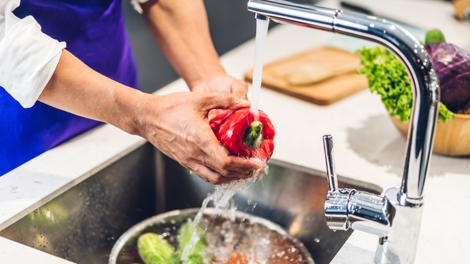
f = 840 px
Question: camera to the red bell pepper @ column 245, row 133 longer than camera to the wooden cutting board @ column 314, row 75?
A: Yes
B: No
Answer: B

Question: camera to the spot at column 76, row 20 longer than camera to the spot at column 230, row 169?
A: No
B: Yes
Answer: B

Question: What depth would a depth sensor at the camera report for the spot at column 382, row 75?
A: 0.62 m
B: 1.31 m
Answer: B

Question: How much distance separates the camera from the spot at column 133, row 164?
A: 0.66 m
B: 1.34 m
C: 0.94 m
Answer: B

